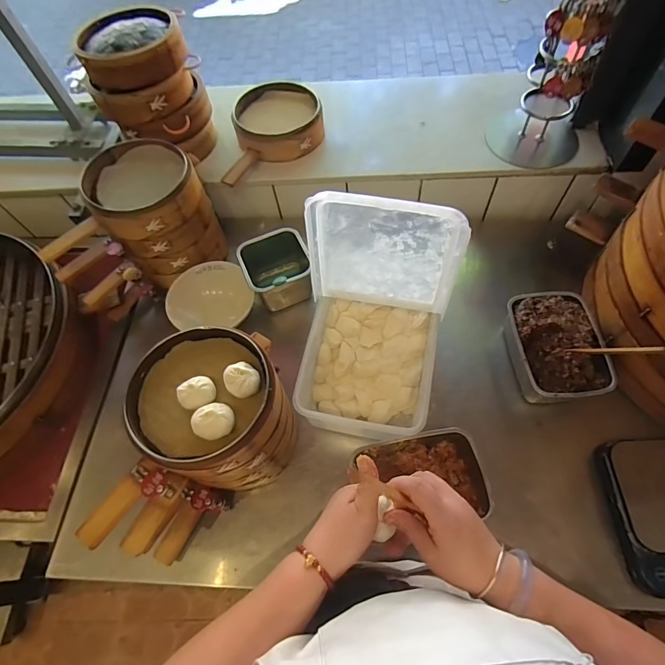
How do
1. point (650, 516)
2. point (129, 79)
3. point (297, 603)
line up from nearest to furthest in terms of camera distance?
point (297, 603) → point (650, 516) → point (129, 79)

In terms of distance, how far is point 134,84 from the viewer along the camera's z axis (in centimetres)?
71.2

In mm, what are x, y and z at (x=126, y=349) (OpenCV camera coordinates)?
(-390, 34, 754)

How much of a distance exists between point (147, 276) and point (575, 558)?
851 millimetres

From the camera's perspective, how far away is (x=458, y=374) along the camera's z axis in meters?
0.661

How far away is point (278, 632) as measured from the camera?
0.328 metres

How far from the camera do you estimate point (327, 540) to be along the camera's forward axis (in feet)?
1.220

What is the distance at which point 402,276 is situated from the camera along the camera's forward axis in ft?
1.865

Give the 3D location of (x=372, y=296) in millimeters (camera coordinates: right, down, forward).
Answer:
(66, -57, 625)

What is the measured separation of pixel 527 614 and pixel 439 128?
2.907 feet

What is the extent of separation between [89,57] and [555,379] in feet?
3.068

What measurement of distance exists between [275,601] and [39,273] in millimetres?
758

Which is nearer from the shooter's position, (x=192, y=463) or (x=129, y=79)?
(x=192, y=463)

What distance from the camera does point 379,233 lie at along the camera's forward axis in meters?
0.515

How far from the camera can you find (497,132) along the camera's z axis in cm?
82.8

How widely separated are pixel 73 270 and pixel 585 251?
3.412 ft

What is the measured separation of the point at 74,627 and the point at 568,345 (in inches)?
62.61

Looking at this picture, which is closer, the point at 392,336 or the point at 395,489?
the point at 395,489

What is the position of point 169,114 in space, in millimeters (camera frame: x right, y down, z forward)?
(-298, -398, 749)

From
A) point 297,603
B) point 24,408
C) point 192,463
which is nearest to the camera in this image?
point 297,603

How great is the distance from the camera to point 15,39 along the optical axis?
71.7cm

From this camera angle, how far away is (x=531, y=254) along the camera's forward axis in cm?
92.5
